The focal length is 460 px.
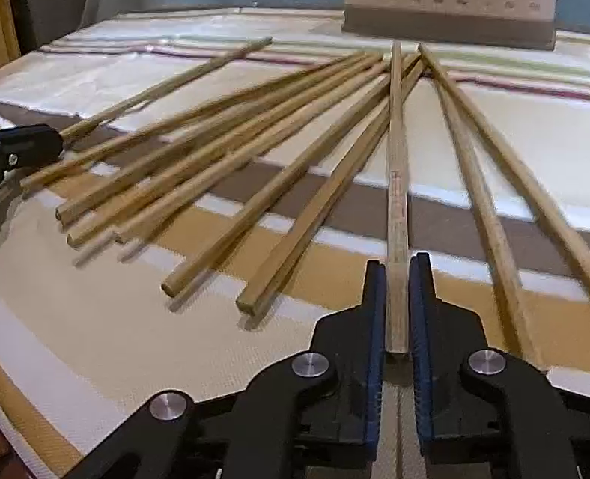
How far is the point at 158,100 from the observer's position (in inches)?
11.47

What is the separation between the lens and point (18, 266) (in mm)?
174

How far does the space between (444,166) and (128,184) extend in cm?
14.5

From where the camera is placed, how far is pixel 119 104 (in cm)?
28.7

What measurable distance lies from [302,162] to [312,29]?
0.246m

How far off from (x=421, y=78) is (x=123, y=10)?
0.745m

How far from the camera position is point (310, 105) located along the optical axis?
0.246m

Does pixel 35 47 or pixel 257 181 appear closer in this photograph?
pixel 257 181

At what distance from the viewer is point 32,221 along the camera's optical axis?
0.651 ft

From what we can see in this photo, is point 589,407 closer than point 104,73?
Yes

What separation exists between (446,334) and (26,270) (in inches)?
6.55

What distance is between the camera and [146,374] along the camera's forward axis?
0.418ft

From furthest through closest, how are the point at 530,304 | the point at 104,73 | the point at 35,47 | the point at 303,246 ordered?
the point at 35,47, the point at 104,73, the point at 303,246, the point at 530,304

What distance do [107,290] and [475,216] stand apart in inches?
5.38

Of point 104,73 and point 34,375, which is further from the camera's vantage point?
point 104,73

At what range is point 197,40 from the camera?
1.335 feet

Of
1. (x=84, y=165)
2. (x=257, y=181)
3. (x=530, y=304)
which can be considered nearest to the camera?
(x=530, y=304)

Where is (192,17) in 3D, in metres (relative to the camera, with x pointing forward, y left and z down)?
(0.496, 0.133, -0.256)

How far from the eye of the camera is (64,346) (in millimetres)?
139

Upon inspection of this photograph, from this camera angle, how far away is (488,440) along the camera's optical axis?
0.213 ft

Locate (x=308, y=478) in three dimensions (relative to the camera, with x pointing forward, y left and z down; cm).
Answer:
(9.8, 0.0, 5.7)

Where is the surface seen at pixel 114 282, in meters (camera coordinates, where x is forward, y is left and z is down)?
(0.159, 0.067, 0.017)

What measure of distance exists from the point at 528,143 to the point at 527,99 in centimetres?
5.5
